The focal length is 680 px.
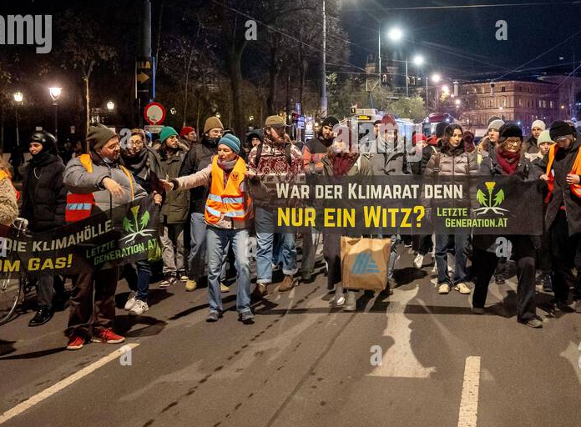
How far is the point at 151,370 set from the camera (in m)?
5.90

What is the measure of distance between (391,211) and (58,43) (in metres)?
33.7

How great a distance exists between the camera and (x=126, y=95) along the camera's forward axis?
151ft

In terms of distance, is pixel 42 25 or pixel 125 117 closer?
pixel 42 25

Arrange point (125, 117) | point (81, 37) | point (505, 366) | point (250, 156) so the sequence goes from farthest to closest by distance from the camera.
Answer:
point (125, 117), point (81, 37), point (250, 156), point (505, 366)

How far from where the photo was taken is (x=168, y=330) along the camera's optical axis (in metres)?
7.21

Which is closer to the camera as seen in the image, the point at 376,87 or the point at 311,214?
the point at 311,214

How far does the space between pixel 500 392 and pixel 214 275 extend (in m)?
3.52

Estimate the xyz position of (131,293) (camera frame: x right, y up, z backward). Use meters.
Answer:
(-1.94, -0.97, -8.83)

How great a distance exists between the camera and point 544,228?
7129mm

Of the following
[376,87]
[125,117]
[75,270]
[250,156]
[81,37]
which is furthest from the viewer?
[376,87]

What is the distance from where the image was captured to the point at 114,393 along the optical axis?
5402 millimetres

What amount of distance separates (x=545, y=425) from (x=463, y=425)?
52cm

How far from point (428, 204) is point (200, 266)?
3.37 meters

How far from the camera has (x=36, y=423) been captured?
4906 millimetres

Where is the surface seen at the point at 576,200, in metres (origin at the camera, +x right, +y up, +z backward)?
(3.14, 0.14, -7.19)

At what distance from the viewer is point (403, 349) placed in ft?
19.9

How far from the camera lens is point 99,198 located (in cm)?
683

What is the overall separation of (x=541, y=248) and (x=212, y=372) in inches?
155

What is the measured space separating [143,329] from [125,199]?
1.50 m

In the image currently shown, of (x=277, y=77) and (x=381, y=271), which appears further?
(x=277, y=77)

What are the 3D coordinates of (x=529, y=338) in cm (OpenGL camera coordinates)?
(225, -118, -627)

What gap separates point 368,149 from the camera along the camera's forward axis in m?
12.0
